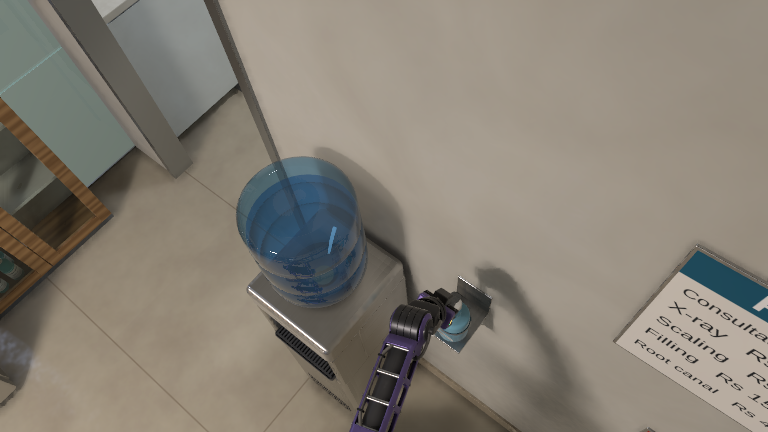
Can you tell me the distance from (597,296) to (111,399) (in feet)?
7.11

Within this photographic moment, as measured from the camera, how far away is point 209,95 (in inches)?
120.27

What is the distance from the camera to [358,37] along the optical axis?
97.8cm

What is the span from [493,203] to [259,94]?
67.4 centimetres

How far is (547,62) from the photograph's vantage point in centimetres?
74.1

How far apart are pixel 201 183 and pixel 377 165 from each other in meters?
1.92

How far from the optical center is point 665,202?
0.79m

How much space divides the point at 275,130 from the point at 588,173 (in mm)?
932

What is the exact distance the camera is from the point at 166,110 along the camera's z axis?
2.87 m

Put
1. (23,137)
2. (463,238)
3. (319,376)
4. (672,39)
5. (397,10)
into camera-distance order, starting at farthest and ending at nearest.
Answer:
1. (23,137)
2. (319,376)
3. (463,238)
4. (397,10)
5. (672,39)

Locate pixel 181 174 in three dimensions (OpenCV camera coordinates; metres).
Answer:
(-1.028, -0.211, 3.032)

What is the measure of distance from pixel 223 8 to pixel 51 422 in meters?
2.07

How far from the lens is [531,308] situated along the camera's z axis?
1.33 metres

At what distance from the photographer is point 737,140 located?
64.3 centimetres

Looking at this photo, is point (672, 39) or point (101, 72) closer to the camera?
point (672, 39)

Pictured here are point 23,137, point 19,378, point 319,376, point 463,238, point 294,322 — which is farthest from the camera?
point 19,378

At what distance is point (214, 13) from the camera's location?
1250 mm

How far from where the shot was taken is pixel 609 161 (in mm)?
802

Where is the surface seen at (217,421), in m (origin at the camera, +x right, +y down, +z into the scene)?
(-0.675, 0.834, 2.423)

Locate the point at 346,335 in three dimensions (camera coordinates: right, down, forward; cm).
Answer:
(-9.8, 31.3, 156.2)

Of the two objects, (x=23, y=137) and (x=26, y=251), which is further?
(x=26, y=251)

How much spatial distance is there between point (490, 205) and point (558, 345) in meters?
0.48

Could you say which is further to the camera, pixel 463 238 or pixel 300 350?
pixel 300 350
